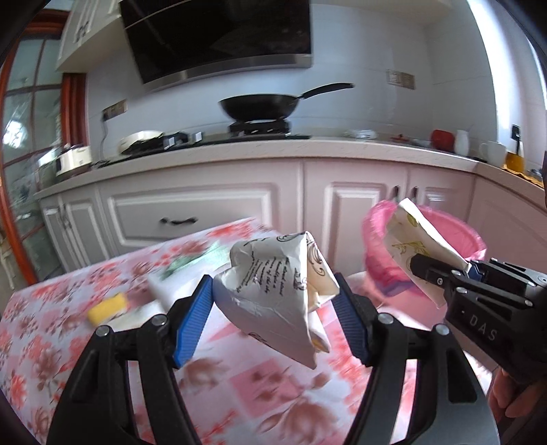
So which is further, the red pot near 443,139 or the yellow sponge near 108,306? Tell me briefly.
=> The more distant is the red pot.
How far away from the viewer does the green-print pack near 414,246 sit? Tell me briefly.
=> That's 148 millimeters.
How far off is the spot at 405,247 from whoever took this picture? Tell me briefly.
=> Looks like 153 millimeters.
Need depth of the spot at 253,229 from the camera. Tell me briefly.
=> Looks like 493 millimeters.
